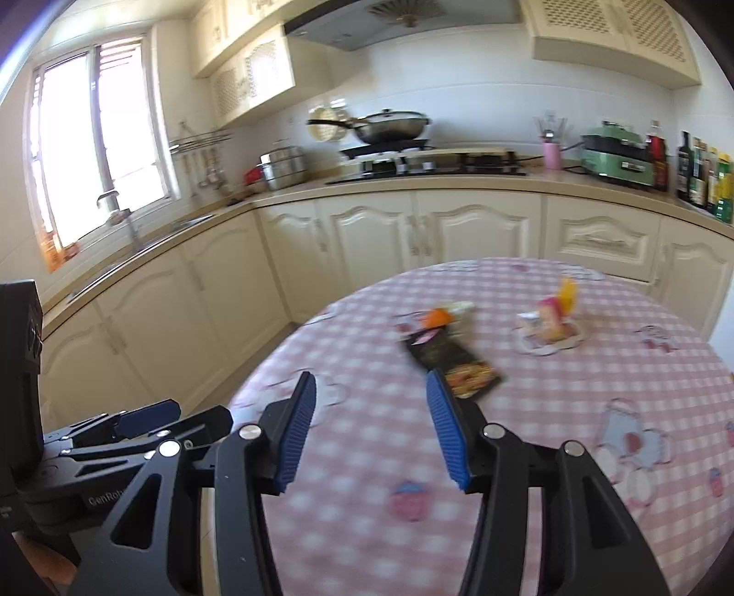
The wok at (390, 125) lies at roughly 37.1 in from the camera.
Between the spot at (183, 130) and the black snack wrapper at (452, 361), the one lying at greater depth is the spot at (183, 130).
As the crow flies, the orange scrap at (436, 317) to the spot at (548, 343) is 4.9 in.
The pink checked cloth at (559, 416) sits 6.9 in from the camera.
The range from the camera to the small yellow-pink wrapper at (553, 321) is 9.5 in.
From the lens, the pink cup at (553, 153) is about 32.3 in away.
